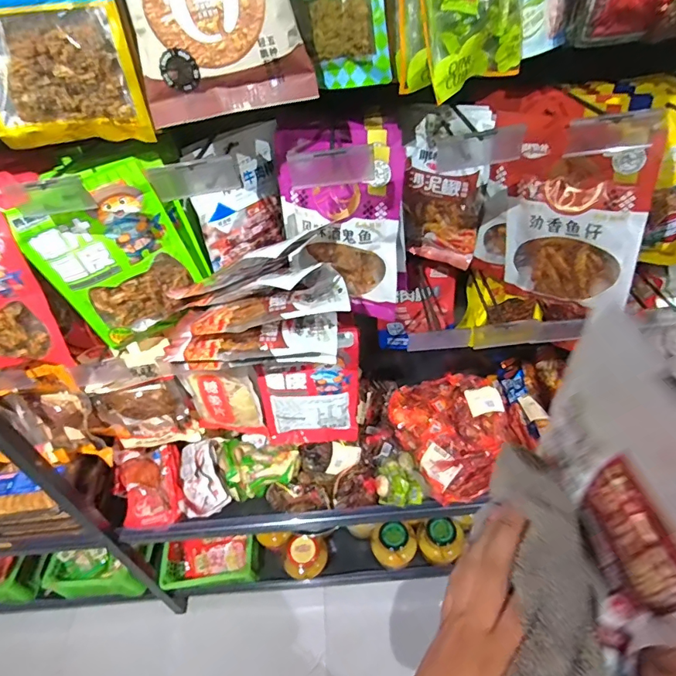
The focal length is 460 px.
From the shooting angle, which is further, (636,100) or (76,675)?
(76,675)

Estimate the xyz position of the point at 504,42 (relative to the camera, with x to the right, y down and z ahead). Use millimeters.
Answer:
(203, -359, 556)

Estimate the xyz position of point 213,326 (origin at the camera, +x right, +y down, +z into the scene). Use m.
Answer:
(-0.176, -0.017, 0.645)

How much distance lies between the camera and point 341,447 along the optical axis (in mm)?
1097

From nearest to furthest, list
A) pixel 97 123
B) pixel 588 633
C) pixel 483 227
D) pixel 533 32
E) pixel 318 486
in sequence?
pixel 588 633, pixel 97 123, pixel 533 32, pixel 483 227, pixel 318 486

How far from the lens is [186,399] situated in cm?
94.1

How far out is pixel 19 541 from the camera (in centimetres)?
110.6

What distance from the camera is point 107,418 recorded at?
95.1 cm

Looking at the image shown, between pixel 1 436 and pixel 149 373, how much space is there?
0.252 meters

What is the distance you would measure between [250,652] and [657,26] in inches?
68.20

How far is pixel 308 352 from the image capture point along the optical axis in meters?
0.667

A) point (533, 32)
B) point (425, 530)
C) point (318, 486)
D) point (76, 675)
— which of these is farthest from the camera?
point (76, 675)

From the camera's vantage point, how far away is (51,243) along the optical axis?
0.624m

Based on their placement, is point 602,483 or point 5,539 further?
point 5,539

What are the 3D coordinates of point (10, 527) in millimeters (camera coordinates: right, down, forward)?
(-764, 443, 1068)

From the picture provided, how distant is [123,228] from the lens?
2.143 feet

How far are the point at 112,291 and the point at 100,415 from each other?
0.381 meters

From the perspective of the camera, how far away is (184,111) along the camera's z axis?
53.4 cm

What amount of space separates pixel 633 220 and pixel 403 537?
3.427 ft

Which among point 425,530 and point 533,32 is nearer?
point 533,32

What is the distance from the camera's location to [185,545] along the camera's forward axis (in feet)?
4.472

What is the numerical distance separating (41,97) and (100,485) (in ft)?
3.032

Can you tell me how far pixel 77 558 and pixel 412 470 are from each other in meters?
1.052
